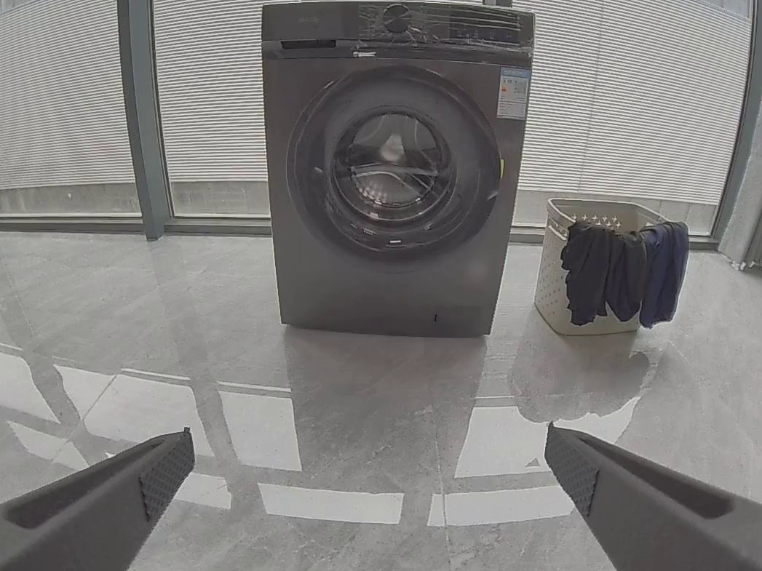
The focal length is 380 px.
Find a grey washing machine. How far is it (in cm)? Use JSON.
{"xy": [393, 105], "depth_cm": 78.0}
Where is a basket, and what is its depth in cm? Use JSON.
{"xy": [621, 217], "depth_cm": 110.3}
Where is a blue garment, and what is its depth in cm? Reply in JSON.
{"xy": [664, 241], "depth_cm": 85.1}
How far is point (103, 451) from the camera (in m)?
0.636
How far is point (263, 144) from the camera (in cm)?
159.4
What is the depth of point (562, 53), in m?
1.372
